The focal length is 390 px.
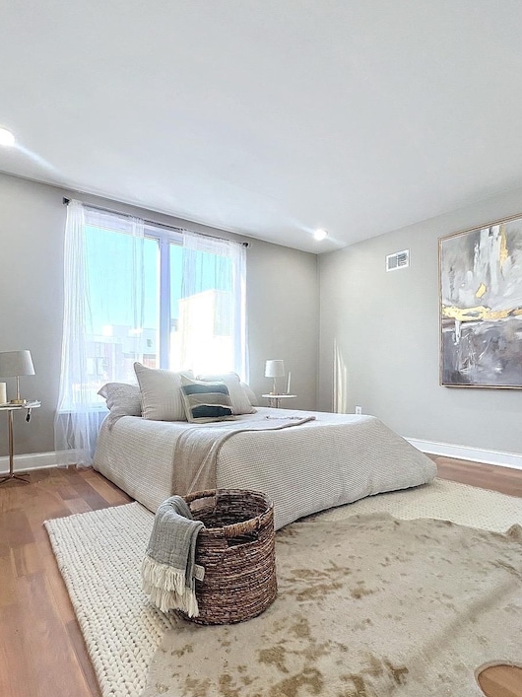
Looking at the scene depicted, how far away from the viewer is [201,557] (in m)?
1.24

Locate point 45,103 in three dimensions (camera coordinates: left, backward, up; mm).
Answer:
(1341, -2450, 1528)

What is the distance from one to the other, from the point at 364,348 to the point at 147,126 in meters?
3.39

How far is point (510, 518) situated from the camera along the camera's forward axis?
7.04ft

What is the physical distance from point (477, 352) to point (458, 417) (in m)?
0.69

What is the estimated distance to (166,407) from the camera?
3.18 metres

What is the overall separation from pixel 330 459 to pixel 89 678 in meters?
1.54

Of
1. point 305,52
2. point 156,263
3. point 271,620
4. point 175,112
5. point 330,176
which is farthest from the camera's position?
point 156,263

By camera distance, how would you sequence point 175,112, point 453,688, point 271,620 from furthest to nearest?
1. point 175,112
2. point 271,620
3. point 453,688

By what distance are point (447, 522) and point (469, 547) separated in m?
0.29

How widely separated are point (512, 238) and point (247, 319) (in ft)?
9.35

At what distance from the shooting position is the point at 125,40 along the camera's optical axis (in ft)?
6.52

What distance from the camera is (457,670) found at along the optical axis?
1.05m

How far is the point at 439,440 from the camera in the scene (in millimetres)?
4036

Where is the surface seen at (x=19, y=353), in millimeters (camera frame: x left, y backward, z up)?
(1851, -2984, -41)

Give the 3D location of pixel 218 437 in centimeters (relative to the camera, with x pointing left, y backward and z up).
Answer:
(23, -211, -49)

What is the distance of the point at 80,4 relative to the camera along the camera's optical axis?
5.94 ft

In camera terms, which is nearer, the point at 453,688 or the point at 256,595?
the point at 453,688

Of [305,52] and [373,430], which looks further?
[373,430]

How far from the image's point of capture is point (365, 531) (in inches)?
76.7

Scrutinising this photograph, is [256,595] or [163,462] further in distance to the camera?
[163,462]

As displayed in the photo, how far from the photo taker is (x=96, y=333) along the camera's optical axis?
3638 mm

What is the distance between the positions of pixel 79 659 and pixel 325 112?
2.95 meters
